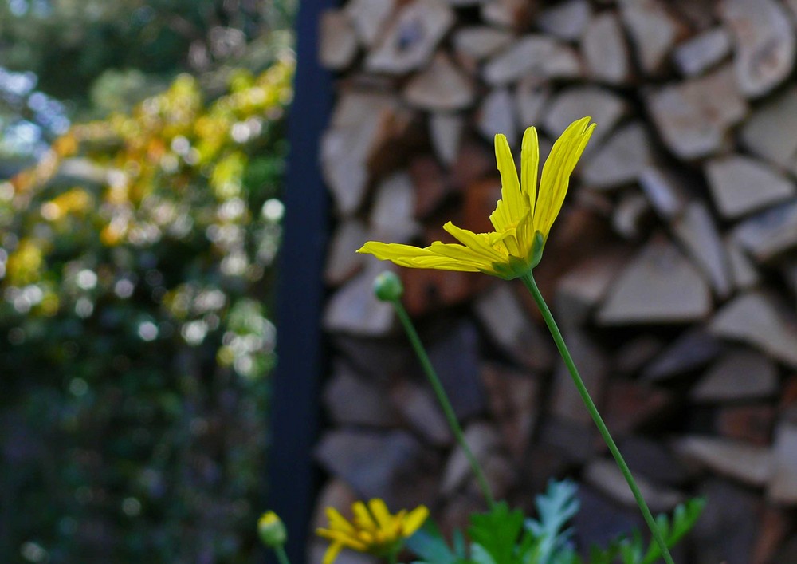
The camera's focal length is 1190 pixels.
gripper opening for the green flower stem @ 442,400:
0.3 centimetres.
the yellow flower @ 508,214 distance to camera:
26.7 centimetres.
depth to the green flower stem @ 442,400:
34.1 centimetres.
